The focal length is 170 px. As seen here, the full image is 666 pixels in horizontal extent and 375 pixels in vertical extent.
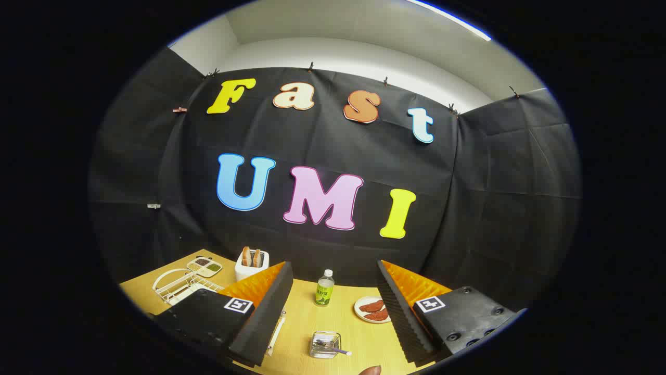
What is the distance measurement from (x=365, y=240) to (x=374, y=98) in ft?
2.98

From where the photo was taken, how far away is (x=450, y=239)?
32.41 inches

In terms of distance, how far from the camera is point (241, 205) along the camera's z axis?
2.463 ft

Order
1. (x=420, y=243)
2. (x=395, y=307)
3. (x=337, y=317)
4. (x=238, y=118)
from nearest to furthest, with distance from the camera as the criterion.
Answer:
1. (x=395, y=307)
2. (x=337, y=317)
3. (x=238, y=118)
4. (x=420, y=243)

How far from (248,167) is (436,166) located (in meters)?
1.03

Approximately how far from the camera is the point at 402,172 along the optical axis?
0.85 metres

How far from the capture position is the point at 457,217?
0.82 metres

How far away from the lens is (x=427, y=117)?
0.86 meters

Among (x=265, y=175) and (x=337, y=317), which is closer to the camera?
(x=337, y=317)

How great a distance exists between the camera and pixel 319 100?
782 mm

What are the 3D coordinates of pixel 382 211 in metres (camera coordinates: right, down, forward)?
(0.226, 0.098, 0.841)

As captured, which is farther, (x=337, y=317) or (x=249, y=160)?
(x=249, y=160)

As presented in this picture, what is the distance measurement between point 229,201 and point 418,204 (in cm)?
100.5

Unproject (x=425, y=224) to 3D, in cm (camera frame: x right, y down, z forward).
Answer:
(50.3, 19.7, 87.9)

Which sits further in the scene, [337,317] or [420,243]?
[420,243]

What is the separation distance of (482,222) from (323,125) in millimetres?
1036

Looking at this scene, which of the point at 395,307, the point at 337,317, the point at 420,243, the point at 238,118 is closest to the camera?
the point at 395,307

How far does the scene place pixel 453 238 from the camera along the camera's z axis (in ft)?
2.65

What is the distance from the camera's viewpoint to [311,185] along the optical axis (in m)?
0.79

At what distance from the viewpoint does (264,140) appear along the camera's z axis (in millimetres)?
757

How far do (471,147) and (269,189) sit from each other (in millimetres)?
1213

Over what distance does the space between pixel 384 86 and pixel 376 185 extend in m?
0.73

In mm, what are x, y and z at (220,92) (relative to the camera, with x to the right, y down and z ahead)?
(-759, -756, 700)
